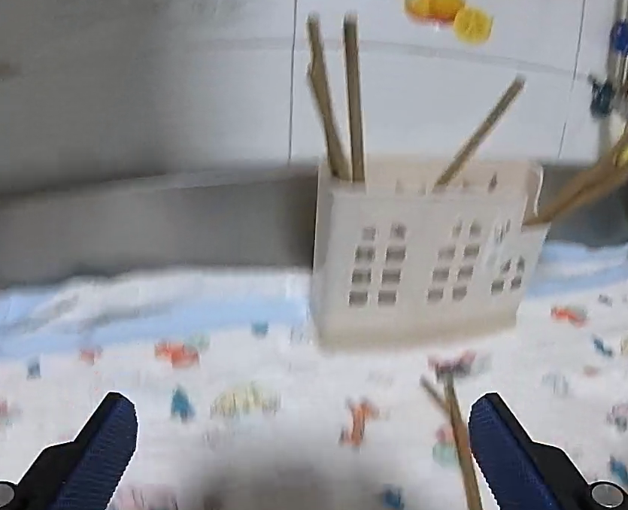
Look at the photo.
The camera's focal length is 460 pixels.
Can you tell how far the spot at pixel (x=381, y=387) is from the camera? 333mm.
Tell me the distance between the camera and the spot at pixel (x=264, y=117). 389mm.
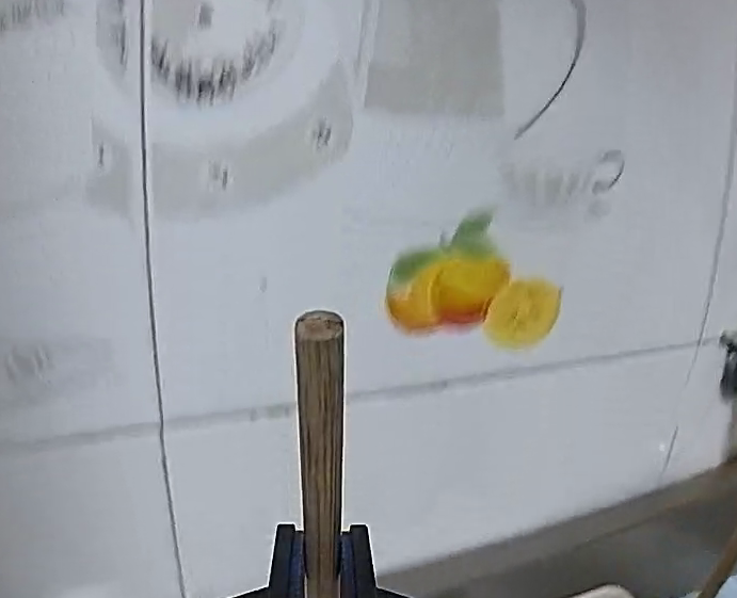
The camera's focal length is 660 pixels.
Can you tell how far the spot at pixel (x=129, y=326) is from the camera? 241mm.
Tell me the distance between the camera and the spot at pixel (x=309, y=14). 232mm.
